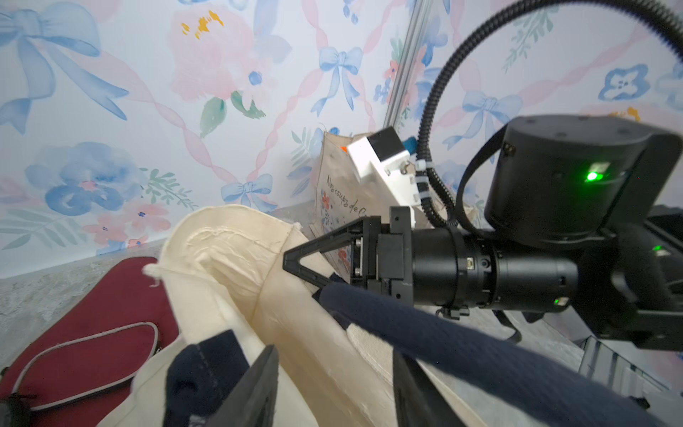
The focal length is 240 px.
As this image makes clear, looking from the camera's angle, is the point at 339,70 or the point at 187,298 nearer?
the point at 187,298

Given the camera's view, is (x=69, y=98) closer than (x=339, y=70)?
Yes

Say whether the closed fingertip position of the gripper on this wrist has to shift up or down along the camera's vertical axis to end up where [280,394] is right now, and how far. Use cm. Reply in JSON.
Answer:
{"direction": "down", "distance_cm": 5.7}

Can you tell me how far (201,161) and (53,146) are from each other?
222 mm

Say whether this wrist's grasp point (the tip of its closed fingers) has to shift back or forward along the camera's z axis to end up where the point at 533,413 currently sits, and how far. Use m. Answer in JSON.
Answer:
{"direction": "back", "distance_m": 0.045}

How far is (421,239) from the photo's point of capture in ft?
0.548

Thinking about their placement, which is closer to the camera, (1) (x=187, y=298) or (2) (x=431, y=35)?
(1) (x=187, y=298)

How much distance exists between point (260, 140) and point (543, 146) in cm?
60.0

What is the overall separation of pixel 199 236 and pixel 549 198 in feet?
0.783

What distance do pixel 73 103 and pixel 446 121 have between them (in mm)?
830

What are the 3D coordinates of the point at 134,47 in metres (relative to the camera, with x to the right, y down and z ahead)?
(-0.336, -0.267, 0.399)

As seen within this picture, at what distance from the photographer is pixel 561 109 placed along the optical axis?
517mm

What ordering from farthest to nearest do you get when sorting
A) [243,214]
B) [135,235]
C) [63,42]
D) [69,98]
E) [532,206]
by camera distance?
[135,235], [69,98], [63,42], [243,214], [532,206]

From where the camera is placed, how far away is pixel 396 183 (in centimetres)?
20.3

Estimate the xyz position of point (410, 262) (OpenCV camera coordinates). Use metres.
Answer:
(0.046, 0.026, 0.149)

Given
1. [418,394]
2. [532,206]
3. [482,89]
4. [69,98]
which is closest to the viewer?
[418,394]

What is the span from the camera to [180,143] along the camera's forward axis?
0.507m

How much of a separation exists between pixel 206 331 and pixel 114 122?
47.3cm

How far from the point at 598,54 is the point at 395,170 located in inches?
22.74

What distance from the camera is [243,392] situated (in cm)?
6.8

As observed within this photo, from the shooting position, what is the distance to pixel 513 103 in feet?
1.907

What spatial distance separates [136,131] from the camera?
45.2 cm

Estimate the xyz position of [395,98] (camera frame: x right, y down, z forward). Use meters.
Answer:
(0.198, -0.375, 0.802)

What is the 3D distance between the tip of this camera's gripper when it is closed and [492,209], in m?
0.115

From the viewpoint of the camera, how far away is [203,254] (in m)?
0.205

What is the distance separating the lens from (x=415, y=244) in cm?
16.5

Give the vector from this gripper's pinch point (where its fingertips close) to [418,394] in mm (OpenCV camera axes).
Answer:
(23, -4, -28)
